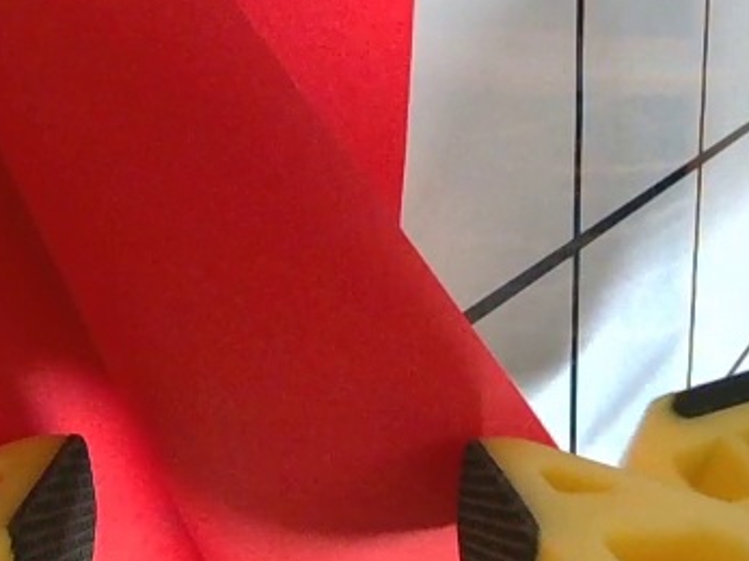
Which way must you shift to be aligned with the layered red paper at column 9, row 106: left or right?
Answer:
left
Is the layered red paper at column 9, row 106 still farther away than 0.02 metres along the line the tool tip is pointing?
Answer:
No.
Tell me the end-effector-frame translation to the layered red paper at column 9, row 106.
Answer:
0.026 metres left; 0.041 metres up; 0.008 metres forward.
